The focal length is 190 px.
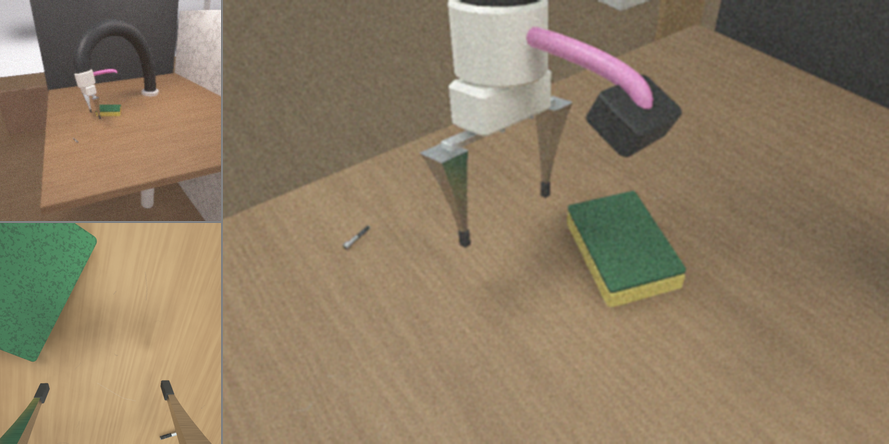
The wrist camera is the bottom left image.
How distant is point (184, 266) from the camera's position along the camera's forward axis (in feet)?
0.579

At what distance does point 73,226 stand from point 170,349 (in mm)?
152

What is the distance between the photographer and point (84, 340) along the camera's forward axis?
19.0cm

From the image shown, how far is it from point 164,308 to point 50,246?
11.7 centimetres

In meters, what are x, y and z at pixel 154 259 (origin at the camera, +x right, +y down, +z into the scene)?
(0.040, -0.067, 0.170)

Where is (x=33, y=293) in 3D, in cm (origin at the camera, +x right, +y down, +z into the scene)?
(-5.7, -3.0, 14.2)

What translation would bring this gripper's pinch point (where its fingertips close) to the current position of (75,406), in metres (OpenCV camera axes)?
(-0.036, 0.039, 0.049)

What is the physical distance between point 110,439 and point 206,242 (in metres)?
0.250

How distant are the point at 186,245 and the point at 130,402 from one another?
180 mm

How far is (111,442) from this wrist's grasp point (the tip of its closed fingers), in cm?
12.7

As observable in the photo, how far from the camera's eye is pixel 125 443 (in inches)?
10.00

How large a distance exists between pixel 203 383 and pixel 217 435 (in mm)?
107

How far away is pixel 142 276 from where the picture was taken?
0.572 feet

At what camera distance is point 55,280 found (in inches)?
5.53

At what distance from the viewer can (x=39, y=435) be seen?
0.744 ft

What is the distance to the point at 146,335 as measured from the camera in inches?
7.79

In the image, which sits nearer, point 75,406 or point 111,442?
point 75,406

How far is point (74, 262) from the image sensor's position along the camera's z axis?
13.8cm

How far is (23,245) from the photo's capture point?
0.424 ft

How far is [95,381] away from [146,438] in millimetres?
122

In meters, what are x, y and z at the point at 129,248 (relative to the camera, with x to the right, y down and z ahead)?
(0.017, -0.074, 0.164)
